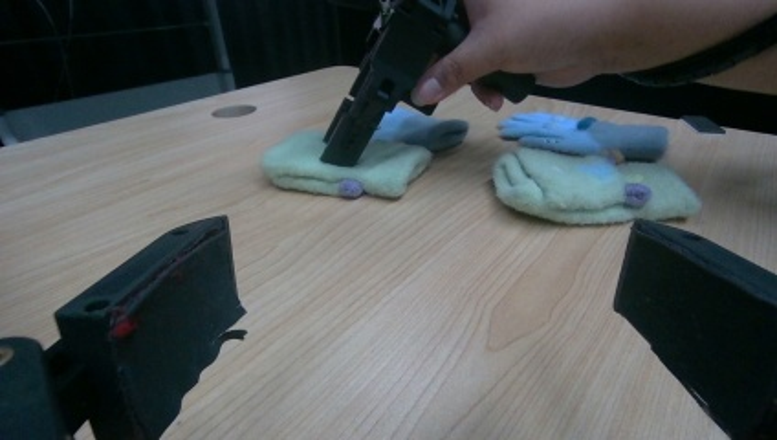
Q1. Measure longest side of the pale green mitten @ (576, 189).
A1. 124 mm

